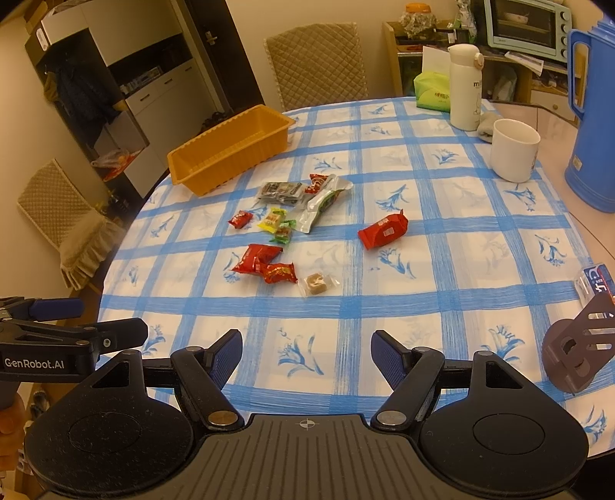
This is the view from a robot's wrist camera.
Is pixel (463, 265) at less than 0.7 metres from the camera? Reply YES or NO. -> YES
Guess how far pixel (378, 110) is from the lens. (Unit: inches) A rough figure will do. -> 24 inches
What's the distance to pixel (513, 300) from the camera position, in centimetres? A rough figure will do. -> 27 centimetres
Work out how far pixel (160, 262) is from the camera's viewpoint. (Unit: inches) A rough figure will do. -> 18 inches
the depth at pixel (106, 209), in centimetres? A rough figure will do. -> 196 centimetres
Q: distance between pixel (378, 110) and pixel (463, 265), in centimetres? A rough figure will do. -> 49 centimetres
